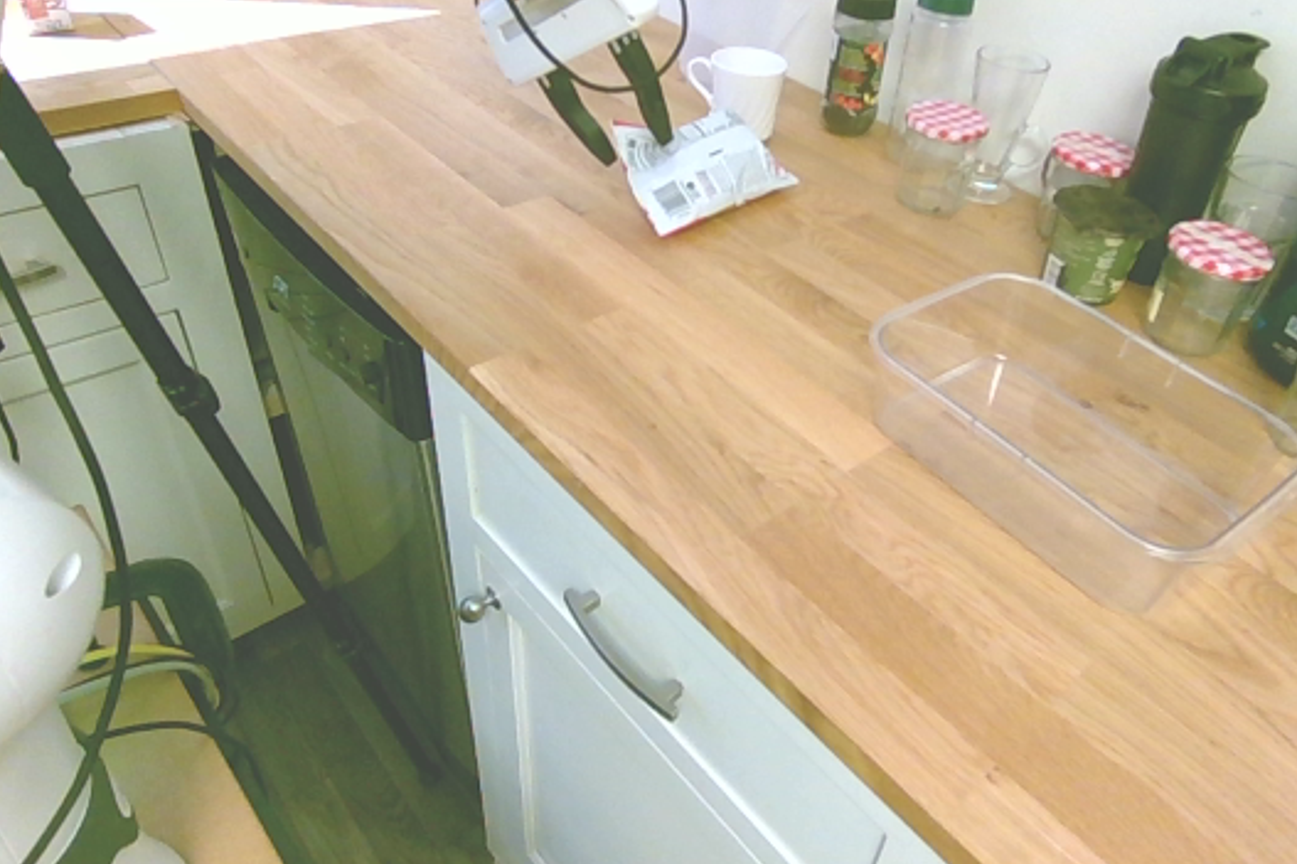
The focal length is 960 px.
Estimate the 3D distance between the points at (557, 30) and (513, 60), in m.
0.078
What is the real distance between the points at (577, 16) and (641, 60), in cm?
6.3
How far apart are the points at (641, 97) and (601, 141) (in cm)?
9.6
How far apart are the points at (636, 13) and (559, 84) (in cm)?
14.0
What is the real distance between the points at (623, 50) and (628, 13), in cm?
4.2
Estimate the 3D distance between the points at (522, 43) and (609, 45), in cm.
10.1
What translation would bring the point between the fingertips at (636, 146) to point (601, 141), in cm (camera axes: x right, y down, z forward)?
-3.5, -1.0, 2.3
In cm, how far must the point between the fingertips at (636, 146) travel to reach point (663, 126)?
4.9
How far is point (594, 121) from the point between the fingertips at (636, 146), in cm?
5.3
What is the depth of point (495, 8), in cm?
85.7
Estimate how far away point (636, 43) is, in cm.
81.5
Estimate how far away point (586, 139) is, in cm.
90.6
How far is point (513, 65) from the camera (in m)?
0.891
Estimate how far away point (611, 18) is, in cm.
78.3
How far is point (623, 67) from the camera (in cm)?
82.0
